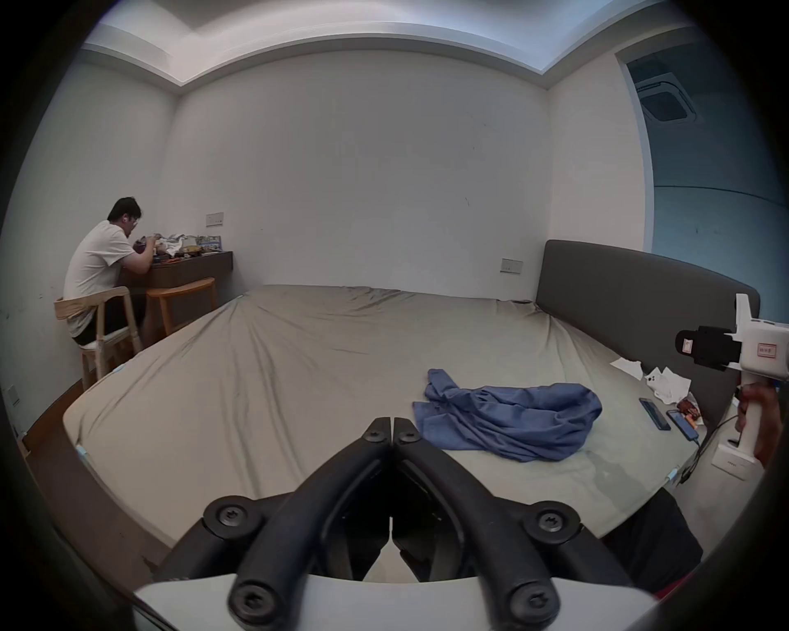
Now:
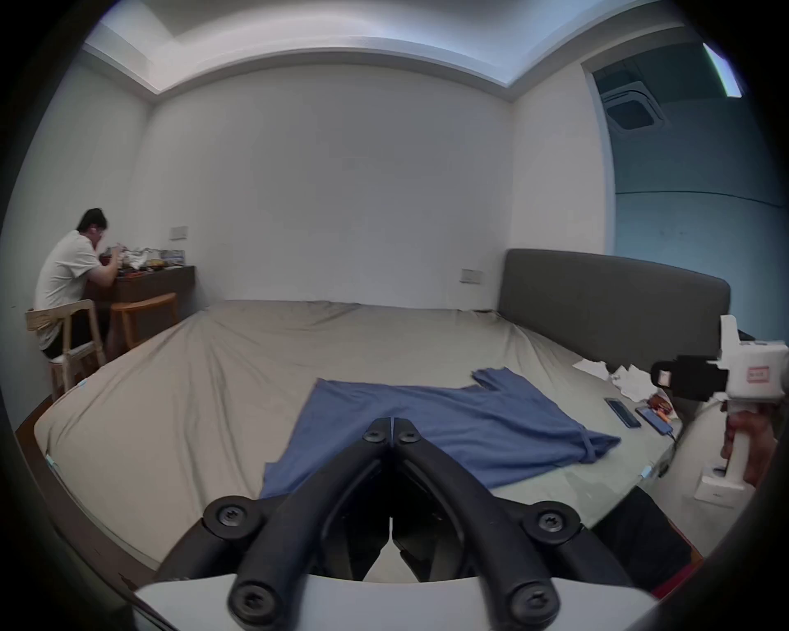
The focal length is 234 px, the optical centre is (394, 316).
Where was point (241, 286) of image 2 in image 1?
[280, 271]
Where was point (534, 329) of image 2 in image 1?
[572, 323]
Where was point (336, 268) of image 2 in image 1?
[377, 255]
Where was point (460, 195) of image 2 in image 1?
[501, 184]
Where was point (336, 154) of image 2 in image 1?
[375, 140]
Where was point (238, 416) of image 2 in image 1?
[289, 403]
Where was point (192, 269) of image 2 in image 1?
[230, 254]
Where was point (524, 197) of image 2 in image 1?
[565, 188]
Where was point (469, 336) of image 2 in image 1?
[510, 327]
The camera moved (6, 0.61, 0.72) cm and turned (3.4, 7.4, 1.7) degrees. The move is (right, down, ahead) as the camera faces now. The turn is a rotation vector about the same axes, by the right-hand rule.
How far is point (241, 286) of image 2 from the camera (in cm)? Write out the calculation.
In image 1: (280, 271)
Lens distortion: too large to triangulate
Estimated depth ≈ 135.6 cm
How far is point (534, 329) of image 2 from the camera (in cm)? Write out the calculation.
In image 1: (572, 323)
Lens distortion: too large to triangulate
Estimated depth ≈ 126.1 cm
